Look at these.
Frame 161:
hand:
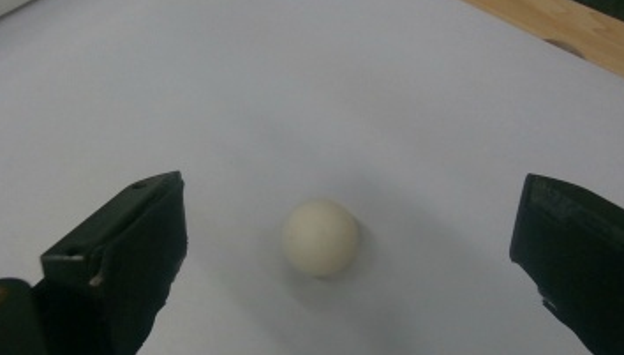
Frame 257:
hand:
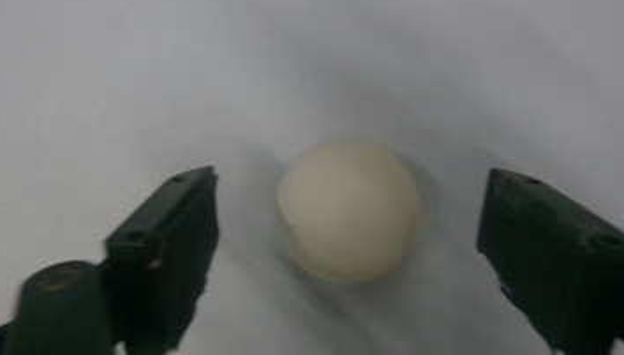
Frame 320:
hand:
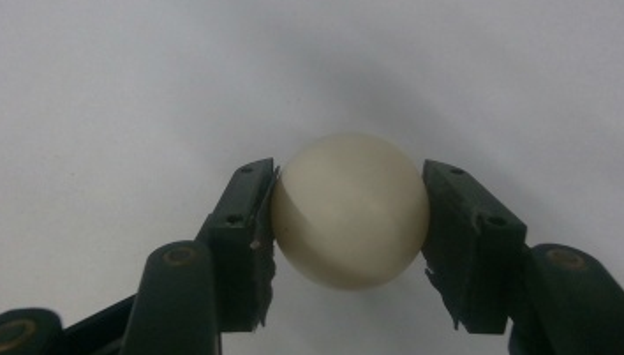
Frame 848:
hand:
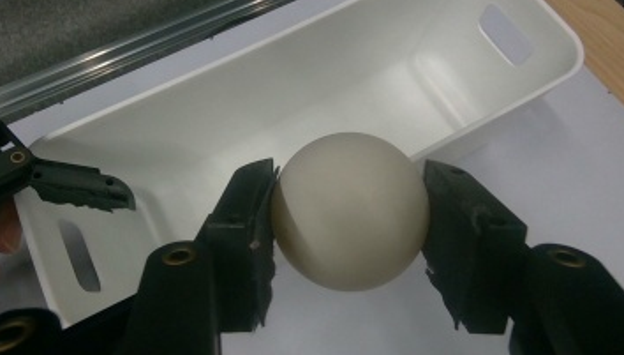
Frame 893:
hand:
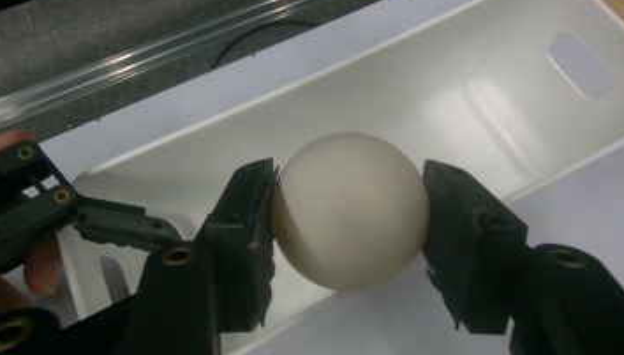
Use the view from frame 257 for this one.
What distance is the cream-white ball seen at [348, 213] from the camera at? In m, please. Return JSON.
{"estimate_m": 0.094}
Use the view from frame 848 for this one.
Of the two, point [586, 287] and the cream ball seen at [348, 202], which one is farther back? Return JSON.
{"estimate": "cream ball seen at [348, 202]"}
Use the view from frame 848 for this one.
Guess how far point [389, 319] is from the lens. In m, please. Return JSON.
{"estimate_m": 0.241}
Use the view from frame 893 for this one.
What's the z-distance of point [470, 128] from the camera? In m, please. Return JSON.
{"estimate_m": 0.270}
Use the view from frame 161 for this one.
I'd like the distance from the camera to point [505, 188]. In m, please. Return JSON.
{"estimate_m": 0.245}
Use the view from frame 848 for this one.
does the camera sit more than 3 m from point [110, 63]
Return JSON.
{"estimate": false}
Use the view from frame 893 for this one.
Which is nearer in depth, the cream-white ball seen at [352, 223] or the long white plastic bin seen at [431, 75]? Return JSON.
{"estimate": "cream-white ball"}
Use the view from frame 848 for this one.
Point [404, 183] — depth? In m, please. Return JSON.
{"estimate_m": 0.094}
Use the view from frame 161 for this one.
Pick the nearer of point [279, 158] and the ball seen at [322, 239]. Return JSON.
{"estimate": "ball seen at [322, 239]"}
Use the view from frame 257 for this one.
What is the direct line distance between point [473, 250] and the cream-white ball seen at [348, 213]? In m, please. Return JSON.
{"estimate_m": 0.059}
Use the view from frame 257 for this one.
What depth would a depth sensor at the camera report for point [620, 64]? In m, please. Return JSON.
{"estimate_m": 0.135}
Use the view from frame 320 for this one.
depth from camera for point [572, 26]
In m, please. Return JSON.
{"estimate_m": 0.173}
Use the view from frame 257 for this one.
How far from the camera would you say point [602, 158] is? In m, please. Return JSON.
{"estimate_m": 0.131}
